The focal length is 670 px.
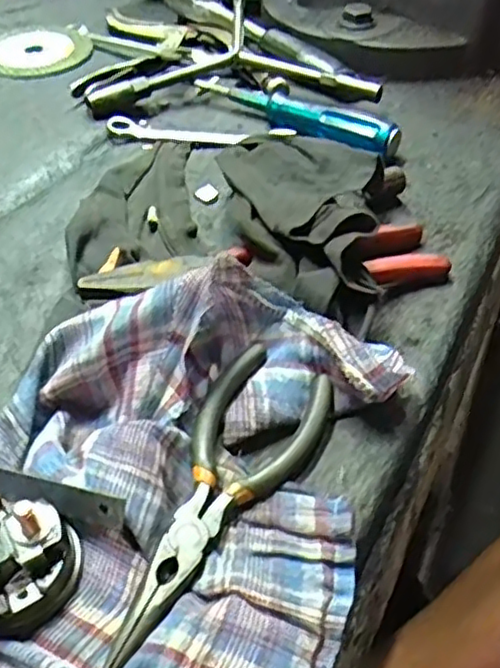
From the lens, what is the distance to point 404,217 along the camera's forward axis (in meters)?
0.43

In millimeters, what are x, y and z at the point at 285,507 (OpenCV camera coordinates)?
(15, 71, 270)

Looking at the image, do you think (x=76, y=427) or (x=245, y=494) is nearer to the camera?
(x=245, y=494)

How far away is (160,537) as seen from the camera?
0.26 metres

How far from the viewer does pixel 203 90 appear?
552 mm

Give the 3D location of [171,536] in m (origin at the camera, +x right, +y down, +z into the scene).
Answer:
(-0.030, 0.078, 0.257)

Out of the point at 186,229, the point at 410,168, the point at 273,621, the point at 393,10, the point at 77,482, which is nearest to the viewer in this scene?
the point at 273,621

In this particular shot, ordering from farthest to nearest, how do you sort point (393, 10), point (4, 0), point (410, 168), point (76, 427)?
point (4, 0) → point (393, 10) → point (410, 168) → point (76, 427)

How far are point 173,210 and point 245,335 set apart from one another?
5.44 inches

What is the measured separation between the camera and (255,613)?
0.23 metres

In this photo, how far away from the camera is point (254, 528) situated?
266mm

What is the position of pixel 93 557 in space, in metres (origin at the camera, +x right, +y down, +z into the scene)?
(-0.060, 0.087, 0.258)

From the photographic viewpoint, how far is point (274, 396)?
304 millimetres

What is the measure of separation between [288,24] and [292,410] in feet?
1.40

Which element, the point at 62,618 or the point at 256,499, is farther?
the point at 256,499

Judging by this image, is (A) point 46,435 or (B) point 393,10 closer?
(A) point 46,435

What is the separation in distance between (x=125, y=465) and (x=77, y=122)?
13.41 inches

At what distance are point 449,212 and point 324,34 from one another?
0.24 m

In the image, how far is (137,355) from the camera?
29.7 centimetres

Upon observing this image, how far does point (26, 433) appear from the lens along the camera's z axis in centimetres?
28.6

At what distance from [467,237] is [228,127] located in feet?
0.68

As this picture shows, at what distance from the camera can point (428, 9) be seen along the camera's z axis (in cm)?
56.6

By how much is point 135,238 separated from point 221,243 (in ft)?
0.17
